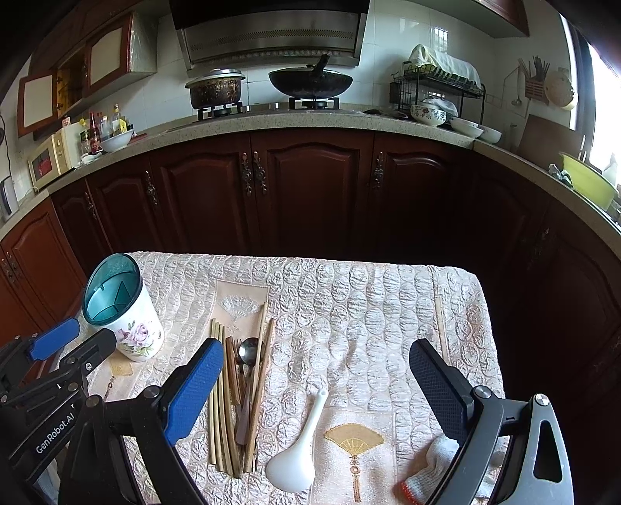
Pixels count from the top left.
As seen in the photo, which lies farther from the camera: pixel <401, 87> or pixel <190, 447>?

Pixel <401, 87>.

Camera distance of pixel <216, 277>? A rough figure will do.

~41 cm.

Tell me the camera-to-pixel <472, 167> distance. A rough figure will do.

~68 cm.

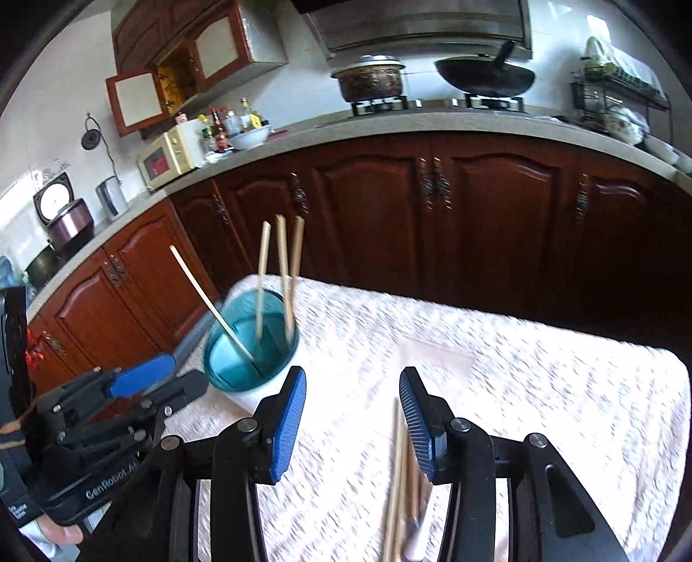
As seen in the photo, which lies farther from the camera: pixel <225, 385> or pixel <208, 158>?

Pixel <208, 158>.

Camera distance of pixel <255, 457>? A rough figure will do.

~7 cm.

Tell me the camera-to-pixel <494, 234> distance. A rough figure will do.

~65 cm.

